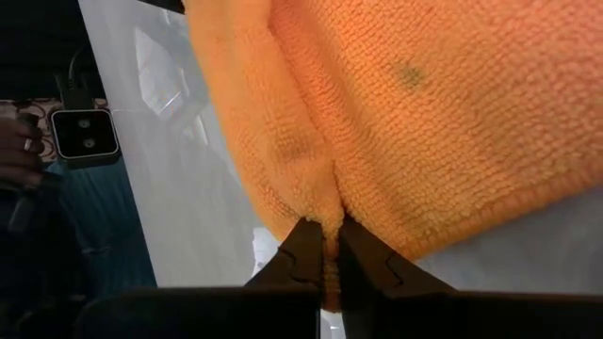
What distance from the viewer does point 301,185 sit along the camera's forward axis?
0.334 feet

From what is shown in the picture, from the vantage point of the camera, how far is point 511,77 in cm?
6.9

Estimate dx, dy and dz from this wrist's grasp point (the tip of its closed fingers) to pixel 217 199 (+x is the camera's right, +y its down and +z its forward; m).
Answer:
(-0.057, -0.003, 0.057)

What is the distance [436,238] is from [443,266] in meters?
0.011

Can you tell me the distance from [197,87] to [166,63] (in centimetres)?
3.8

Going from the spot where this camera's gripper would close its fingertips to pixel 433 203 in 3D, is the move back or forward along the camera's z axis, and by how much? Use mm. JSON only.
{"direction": "back", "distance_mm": 25}

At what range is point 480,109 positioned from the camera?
0.075 m

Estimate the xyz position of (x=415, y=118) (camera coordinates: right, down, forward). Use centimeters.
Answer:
(3.1, -1.5, 8.5)

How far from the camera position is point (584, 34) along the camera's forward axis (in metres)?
0.061

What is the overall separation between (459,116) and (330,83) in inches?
1.73

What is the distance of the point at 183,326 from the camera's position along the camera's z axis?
0.036 m

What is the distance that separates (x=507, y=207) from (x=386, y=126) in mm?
37

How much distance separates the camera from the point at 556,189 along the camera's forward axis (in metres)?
0.067

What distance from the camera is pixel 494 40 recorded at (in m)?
0.070

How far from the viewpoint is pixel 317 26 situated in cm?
10.3

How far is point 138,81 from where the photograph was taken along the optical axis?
21.3 cm

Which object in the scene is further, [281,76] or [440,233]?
[281,76]

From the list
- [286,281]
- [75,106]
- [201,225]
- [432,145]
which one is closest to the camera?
[286,281]

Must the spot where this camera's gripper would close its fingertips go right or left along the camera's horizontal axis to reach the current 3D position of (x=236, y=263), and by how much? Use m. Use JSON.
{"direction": "left", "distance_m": 0.046}

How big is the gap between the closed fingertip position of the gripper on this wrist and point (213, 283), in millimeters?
112

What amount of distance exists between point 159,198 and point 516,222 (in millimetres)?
212

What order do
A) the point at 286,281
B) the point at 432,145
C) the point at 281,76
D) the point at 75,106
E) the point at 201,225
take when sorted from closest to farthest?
the point at 286,281 → the point at 432,145 → the point at 281,76 → the point at 201,225 → the point at 75,106

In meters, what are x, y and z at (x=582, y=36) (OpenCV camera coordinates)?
(0.056, -0.027, 0.061)

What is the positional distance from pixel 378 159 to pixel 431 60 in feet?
0.102

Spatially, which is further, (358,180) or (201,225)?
(201,225)

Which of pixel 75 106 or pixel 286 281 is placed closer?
pixel 286 281

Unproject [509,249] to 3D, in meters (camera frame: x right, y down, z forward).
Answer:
(0.052, 0.020, 0.077)
